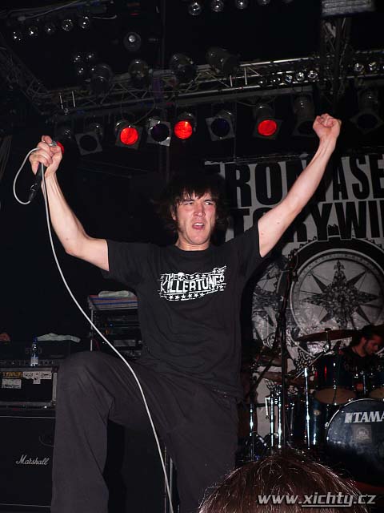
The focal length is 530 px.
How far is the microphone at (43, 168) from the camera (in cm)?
170.0
